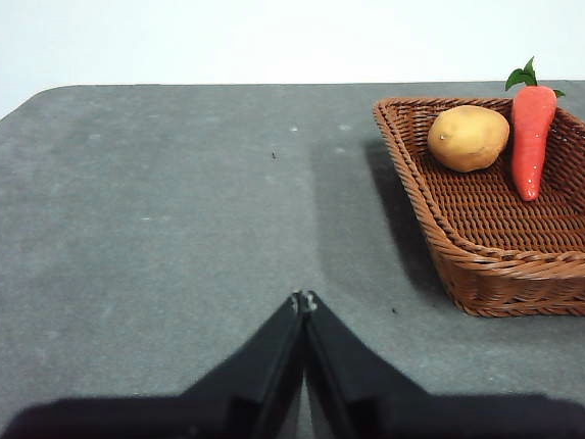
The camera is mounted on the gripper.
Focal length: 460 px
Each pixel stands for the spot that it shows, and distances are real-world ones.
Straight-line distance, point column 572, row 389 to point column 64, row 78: 74.0 centimetres.
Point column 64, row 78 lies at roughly 70.8 centimetres from the camera.
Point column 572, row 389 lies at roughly 25.2 centimetres from the camera.
